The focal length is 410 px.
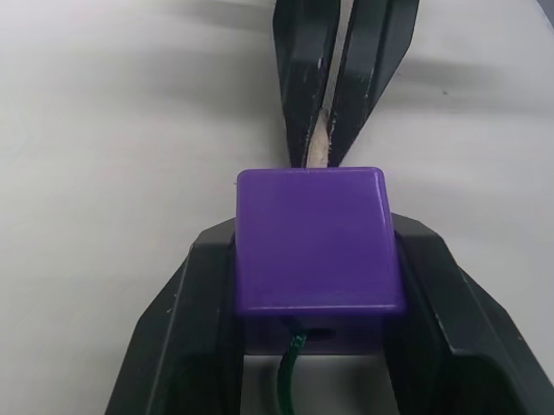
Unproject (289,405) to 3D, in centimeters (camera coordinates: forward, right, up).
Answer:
(7.7, 0.2, -3.6)

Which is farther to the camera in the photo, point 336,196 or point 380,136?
point 380,136

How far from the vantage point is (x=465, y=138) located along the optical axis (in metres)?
0.118

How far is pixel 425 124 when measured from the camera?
119 millimetres

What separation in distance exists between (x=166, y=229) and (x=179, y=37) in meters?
0.076

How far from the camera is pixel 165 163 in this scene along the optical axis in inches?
4.41

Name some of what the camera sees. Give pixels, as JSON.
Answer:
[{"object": "thin green lace", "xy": [284, 388]}]

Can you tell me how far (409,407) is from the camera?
7.0 centimetres

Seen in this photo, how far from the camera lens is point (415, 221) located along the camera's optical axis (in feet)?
0.279

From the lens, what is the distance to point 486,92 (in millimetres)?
131

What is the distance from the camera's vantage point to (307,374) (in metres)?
0.083

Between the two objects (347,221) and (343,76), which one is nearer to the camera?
(347,221)

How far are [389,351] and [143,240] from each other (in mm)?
60

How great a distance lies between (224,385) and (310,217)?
1.22 inches

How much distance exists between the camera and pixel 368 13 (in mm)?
103

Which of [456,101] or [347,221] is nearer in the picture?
[347,221]

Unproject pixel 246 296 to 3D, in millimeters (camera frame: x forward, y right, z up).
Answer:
(68, -5, -14)

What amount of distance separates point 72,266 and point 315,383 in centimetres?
6.0
